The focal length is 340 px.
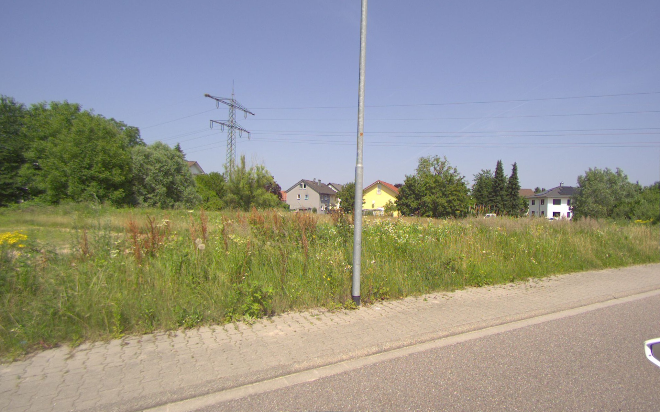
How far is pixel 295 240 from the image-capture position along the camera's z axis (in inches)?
262

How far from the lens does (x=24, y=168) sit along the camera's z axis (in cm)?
3308

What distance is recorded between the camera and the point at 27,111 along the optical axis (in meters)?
35.0

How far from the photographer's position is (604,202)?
156ft

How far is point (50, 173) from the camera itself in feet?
98.2

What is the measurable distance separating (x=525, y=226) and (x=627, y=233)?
378 cm

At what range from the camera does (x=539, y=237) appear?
8.30m

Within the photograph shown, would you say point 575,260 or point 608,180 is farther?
point 608,180

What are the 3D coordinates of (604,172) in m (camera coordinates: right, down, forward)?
(40.02, -5.06, 49.86)

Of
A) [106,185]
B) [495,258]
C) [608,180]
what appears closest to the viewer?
[495,258]

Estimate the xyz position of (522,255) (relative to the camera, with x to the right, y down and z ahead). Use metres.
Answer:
(4.33, 1.04, 7.72)

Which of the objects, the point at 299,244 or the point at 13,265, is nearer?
the point at 13,265

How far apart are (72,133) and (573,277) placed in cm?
3897

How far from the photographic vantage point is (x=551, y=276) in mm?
7043

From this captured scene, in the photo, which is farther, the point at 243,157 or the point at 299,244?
the point at 243,157

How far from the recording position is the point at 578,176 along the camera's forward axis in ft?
166

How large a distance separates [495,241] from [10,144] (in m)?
43.7

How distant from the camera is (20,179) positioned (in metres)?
32.1

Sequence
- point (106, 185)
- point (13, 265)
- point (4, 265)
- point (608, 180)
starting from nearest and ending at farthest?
point (4, 265) < point (13, 265) < point (106, 185) < point (608, 180)

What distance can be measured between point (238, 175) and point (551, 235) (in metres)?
55.7

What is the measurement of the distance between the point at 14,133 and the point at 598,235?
4717 cm

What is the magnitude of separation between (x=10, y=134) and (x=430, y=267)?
144 ft

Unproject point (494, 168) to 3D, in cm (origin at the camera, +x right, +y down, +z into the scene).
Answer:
(3593, -850, 7523)
